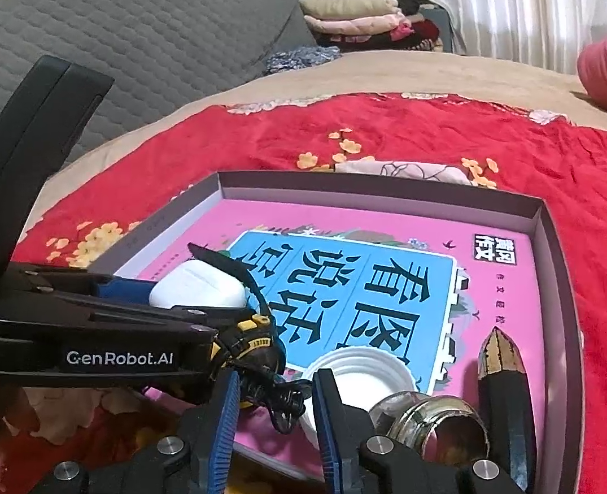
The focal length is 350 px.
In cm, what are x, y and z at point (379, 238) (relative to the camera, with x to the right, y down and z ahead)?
(5.5, -0.7, 25.0)

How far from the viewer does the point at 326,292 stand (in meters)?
0.209

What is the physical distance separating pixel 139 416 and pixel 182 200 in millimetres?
204

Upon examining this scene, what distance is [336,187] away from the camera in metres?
0.294

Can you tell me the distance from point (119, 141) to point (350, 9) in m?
1.438

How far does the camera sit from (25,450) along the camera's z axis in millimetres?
134

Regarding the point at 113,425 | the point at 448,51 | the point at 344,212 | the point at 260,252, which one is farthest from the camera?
the point at 448,51

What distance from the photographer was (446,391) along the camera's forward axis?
0.459ft

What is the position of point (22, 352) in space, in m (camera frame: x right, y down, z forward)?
(-0.074, 0.026, 0.066)

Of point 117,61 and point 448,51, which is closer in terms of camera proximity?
point 117,61

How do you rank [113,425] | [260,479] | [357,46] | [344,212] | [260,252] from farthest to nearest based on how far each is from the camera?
[357,46] > [344,212] > [260,252] > [113,425] > [260,479]

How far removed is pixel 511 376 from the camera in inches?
4.58

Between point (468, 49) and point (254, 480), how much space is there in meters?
2.820

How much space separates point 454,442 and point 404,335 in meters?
0.088

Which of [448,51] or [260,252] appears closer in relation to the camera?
[260,252]

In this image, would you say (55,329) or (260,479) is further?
(260,479)

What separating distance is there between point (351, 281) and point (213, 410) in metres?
0.142

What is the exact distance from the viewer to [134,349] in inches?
3.59

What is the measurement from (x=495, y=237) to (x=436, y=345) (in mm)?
116

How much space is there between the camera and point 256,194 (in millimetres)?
332

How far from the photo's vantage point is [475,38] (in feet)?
6.617

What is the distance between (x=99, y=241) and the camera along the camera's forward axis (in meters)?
0.316

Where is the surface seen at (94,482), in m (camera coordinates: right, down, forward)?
(-0.047, 0.053, 0.055)
